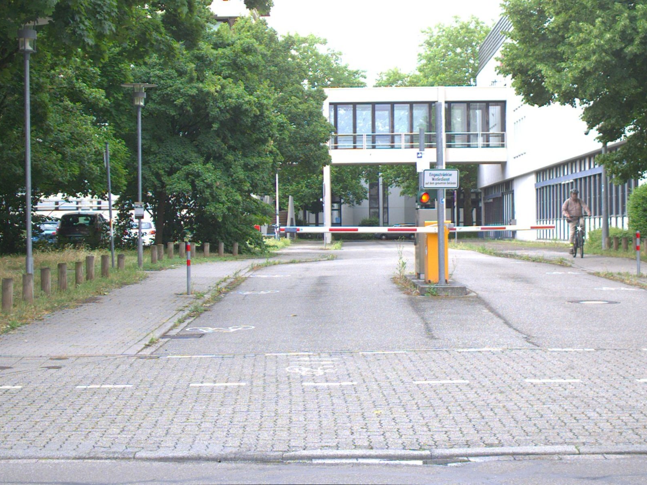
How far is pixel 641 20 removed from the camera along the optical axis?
33.5m

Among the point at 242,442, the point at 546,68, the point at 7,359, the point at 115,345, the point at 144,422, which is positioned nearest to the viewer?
the point at 242,442

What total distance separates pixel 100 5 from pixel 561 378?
31.2ft

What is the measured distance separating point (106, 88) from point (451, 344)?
26.6 metres

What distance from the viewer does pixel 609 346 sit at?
1527 centimetres

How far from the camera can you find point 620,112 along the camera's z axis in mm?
34367

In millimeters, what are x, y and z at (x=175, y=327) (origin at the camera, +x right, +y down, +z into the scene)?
(-1921, 1104, 17962)

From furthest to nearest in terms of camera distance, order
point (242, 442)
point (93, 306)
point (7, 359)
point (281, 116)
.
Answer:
point (281, 116) > point (93, 306) > point (7, 359) > point (242, 442)

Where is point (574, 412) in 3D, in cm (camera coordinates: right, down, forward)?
(198, 133, 1096)

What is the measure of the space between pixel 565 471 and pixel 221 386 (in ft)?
14.6

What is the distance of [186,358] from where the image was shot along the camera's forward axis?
1465 centimetres

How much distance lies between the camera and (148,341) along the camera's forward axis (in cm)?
1631

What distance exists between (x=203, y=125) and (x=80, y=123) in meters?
7.30

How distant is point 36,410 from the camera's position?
11.3 metres

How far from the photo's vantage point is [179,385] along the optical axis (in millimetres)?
12515

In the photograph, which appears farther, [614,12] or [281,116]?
[281,116]

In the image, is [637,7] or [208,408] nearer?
[208,408]

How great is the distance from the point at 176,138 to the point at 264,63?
3.83 metres

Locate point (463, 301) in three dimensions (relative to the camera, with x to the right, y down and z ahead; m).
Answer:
(2.16, 0.90, 21.42)

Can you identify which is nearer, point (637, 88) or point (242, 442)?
point (242, 442)

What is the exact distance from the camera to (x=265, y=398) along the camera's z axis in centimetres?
1172

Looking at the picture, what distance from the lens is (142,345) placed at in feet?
51.9

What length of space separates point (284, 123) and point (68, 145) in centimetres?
1092
